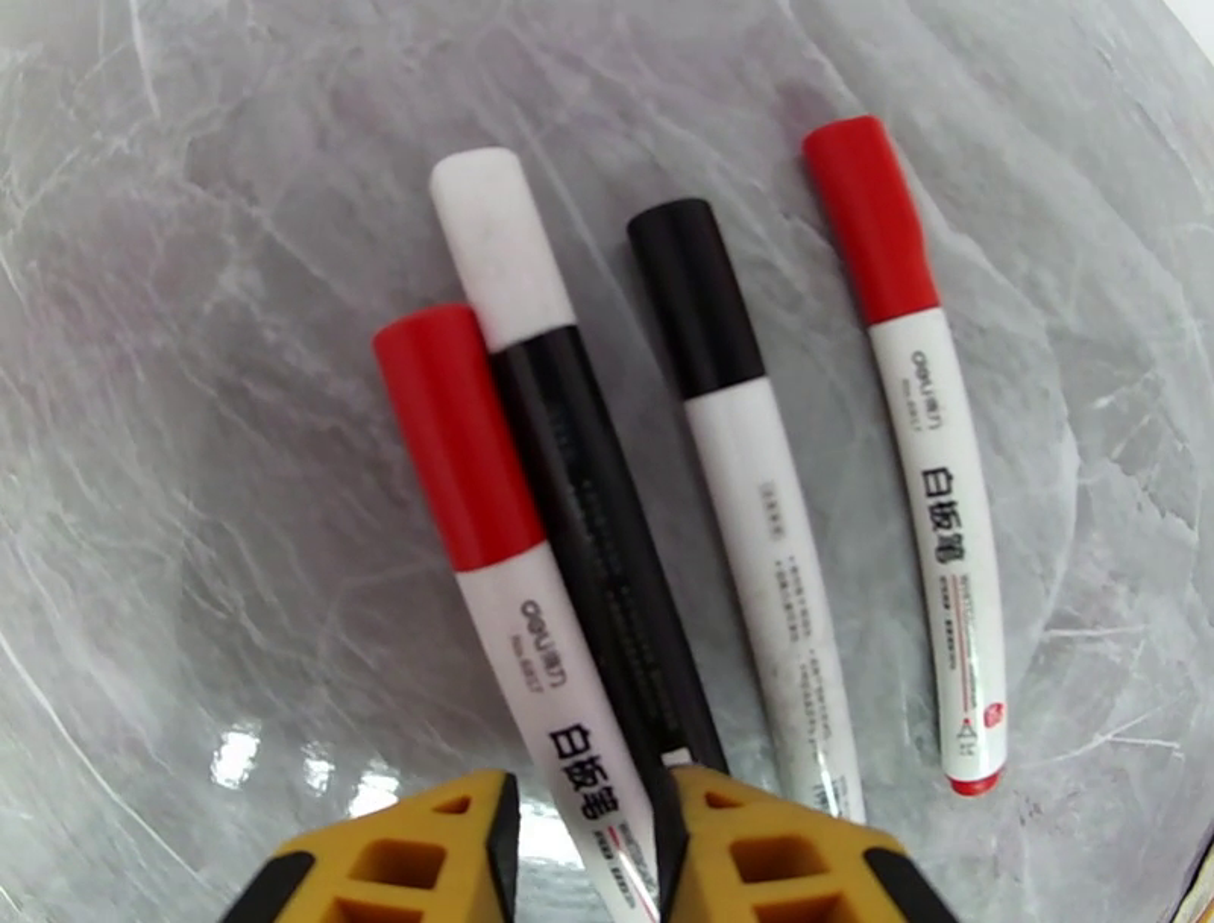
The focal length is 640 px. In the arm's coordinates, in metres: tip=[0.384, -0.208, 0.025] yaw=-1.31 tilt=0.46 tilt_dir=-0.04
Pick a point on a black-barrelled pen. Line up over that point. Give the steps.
Black-barrelled pen: pixel (601, 532)
Spot straight below the gripper: (604, 779)
Offset right in the image ≈ -0.001 m
Offset up in the image ≈ 0.041 m
Image right, in the arm's axes = (cos(yaw), sin(yaw)) = (cos(-1.31), sin(-1.31)) = (0.258, -0.966)
Image up, in the arm's axes = (-sin(yaw), cos(yaw)) = (0.966, 0.258)
Move = offset right × image right + offset up × image up = -0.001 × (0.258, -0.966) + 0.041 × (0.966, 0.258) = (0.039, 0.012) m
Target = tip + move = (0.384, -0.208) + (0.039, 0.012) = (0.423, -0.196) m
Length of the move = √(0.039² + 0.012²) = 0.041 m
Lined up already (within 0.02 m)? 0.041 ≥ 0.02, so no
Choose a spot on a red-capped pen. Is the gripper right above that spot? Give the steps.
Red-capped pen: pixel (524, 636)
Spot straight below the gripper: (604, 779)
Offset right in the image ≈ -0.012 m
Offset up in the image ≈ 0.025 m
Image right, in the arm's axes = (cos(yaw), sin(yaw)) = (cos(-1.31), sin(-1.31)) = (0.258, -0.966)
Image up, in the arm's axes = (-sin(yaw), cos(yaw)) = (0.966, 0.258)
Move = offset right × image right + offset up × image up = -0.012 × (0.258, -0.966) + 0.025 × (0.966, 0.258) = (0.021, 0.018) m
Target = tip + move = (0.384, -0.208) + (0.021, 0.018) = (0.405, -0.190) m
Length of the move = √(0.021² + 0.018²) = 0.028 m
Lined up (within 0.02 m)? 0.028 ≥ 0.02, so no
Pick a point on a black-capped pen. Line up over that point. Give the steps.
Black-capped pen: pixel (767, 563)
Spot straight below the gripper: (604, 779)
Offset right in the image ≈ 0.026 m
Offset up in the image ≈ 0.035 m
Image right, in the arm's axes = (cos(yaw), sin(yaw)) = (cos(-1.31), sin(-1.31)) = (0.258, -0.966)
Image up, in the arm's axes = (-sin(yaw), cos(yaw)) = (0.966, 0.258)
Move = offset right × image right + offset up × image up = 0.026 × (0.258, -0.966) + 0.035 × (0.966, 0.258) = (0.041, -0.016) m
Target = tip + move = (0.384, -0.208) + (0.041, -0.016) = (0.425, -0.224) m
Length of the move = √(0.041² + (-0.016)²) = 0.044 m
Lined up already (within 0.02 m)? 0.044 ≥ 0.02, so no
